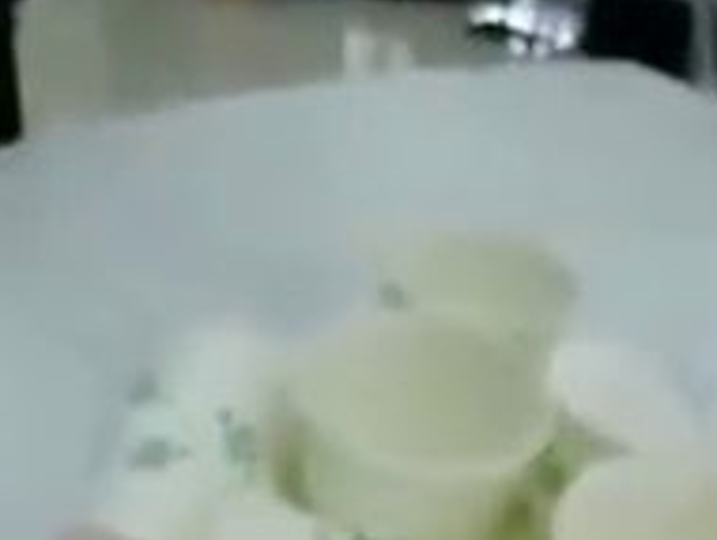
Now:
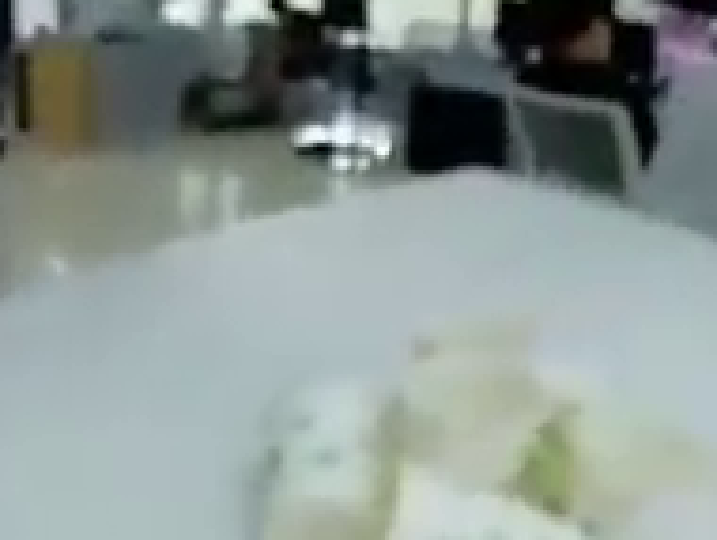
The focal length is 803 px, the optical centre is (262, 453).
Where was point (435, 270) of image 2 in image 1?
[535, 169]
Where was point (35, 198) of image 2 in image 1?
[191, 42]
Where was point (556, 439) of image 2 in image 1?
[537, 501]
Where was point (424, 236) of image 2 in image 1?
[538, 126]
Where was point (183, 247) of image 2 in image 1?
[232, 107]
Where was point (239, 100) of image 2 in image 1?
out of view
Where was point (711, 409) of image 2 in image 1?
out of view
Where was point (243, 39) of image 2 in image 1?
out of view
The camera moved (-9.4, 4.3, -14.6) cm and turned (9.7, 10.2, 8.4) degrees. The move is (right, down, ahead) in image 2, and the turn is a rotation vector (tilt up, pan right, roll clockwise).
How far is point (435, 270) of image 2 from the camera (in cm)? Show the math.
In image 1: (535, 169)
Lens distortion: too large to triangulate
Depth ≈ 76.7 cm
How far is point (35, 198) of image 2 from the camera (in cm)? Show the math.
In image 1: (191, 42)
Lens distortion: too large to triangulate
Depth ≈ 380.0 cm
